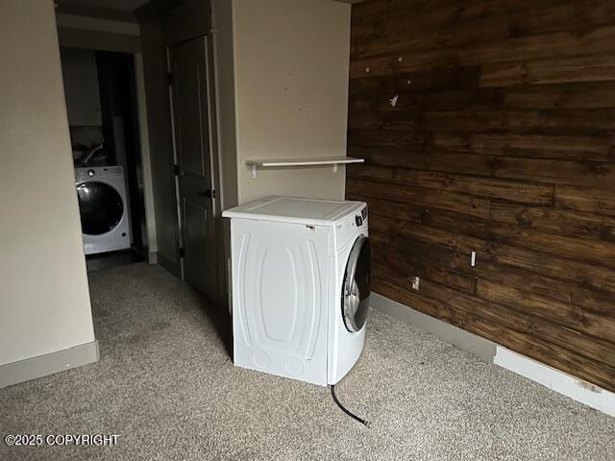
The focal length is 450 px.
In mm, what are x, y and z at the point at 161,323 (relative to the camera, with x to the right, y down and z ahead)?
(-1018, 649, 3137)

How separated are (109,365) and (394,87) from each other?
2470 millimetres

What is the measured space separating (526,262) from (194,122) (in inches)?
94.5

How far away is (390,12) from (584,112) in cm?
142

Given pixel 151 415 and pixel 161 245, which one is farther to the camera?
pixel 161 245

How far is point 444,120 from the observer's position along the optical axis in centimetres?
271

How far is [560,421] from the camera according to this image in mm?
2139

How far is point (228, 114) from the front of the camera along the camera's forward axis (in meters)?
2.86

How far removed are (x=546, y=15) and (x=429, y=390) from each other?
197 cm

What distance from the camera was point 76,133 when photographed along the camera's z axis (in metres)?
5.07

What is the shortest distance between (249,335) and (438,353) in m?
1.16

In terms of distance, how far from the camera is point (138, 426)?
2062mm

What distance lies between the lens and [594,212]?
2.12 m

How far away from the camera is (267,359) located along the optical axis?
2.48 metres

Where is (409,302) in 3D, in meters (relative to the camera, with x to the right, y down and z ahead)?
(0.72, 0.50, 3.14)

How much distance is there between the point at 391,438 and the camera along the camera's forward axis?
6.60 ft

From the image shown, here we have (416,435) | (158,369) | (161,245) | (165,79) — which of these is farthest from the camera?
(161,245)

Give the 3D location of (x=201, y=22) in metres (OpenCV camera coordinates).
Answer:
(-0.71, -1.38, 2.98)

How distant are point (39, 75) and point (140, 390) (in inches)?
65.6

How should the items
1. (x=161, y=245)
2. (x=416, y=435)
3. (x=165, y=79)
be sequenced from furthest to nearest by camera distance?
(x=161, y=245), (x=165, y=79), (x=416, y=435)

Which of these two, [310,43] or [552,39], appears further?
[310,43]

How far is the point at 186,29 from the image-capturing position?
3188 millimetres

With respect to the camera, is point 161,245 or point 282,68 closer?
point 282,68
